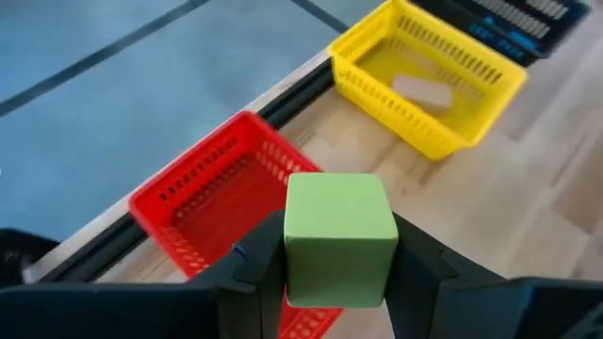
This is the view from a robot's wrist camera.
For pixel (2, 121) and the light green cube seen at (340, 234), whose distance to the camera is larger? Pixel (2, 121).
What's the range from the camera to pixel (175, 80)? 130.0 cm.
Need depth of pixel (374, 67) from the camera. 34.0 cm.
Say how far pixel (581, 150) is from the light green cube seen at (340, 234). 36.3 cm.
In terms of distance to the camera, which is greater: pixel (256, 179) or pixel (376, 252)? Pixel (256, 179).
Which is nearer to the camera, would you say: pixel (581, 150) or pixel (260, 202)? Pixel (260, 202).
